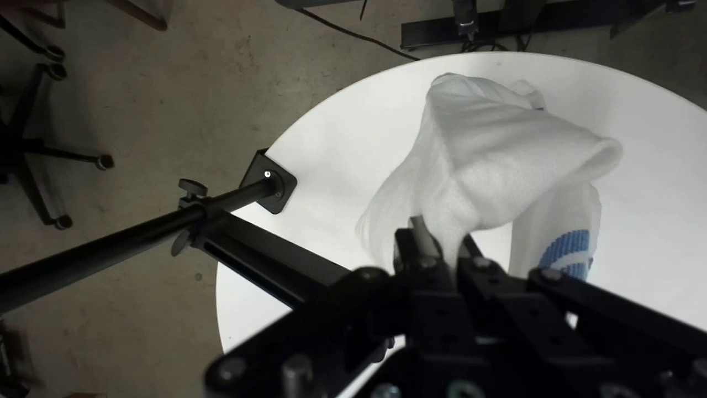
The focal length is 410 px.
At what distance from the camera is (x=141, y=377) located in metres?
2.07

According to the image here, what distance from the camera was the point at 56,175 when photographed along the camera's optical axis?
5.835 feet

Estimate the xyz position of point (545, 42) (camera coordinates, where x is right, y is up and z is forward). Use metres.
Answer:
(0.570, 0.468, 1.204)

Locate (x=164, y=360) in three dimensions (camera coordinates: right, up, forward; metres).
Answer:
(-0.927, -0.784, 1.989)

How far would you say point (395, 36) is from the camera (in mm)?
1271

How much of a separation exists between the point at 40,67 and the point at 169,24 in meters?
0.58

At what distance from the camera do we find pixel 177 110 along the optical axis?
1.53 m

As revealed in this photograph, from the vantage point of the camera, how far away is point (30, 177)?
5.571 ft

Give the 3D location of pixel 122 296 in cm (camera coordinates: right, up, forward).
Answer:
(-112.0, -46.5, 197.1)

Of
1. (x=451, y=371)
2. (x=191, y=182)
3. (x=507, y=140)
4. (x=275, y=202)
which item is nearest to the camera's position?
(x=451, y=371)

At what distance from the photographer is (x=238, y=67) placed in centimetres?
142.0

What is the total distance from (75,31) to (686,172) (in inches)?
76.42

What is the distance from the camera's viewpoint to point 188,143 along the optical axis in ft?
5.08

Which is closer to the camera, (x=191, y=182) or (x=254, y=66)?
(x=191, y=182)

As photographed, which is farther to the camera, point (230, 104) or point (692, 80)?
point (230, 104)

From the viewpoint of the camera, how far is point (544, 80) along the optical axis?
1.758 ft

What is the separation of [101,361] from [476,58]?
2.41m

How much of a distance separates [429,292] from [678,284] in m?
0.60

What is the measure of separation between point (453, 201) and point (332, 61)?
49.90 inches

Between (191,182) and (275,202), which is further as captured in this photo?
(275,202)

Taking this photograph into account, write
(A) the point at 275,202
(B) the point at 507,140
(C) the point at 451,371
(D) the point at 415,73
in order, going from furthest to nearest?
(A) the point at 275,202
(D) the point at 415,73
(B) the point at 507,140
(C) the point at 451,371

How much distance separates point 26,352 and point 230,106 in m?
2.06

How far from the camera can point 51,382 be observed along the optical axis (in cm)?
231.6
